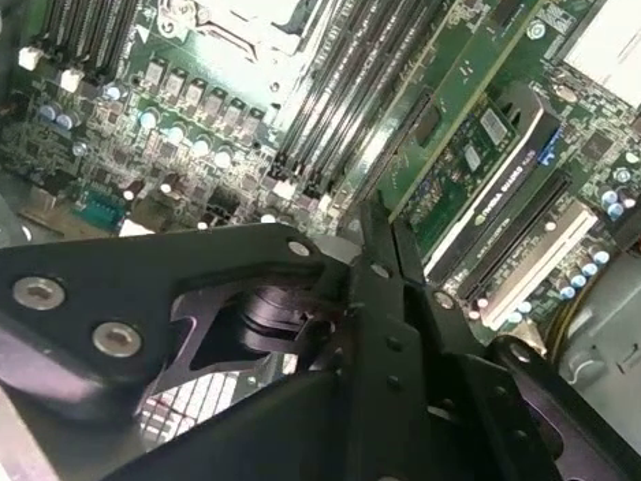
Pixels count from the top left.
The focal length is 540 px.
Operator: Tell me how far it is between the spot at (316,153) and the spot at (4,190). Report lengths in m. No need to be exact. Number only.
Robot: 0.17
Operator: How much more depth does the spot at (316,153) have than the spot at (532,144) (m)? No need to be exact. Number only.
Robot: 0.08
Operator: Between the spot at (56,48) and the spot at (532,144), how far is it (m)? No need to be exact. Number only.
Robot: 0.22
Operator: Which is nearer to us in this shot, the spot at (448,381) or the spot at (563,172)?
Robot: spot at (448,381)
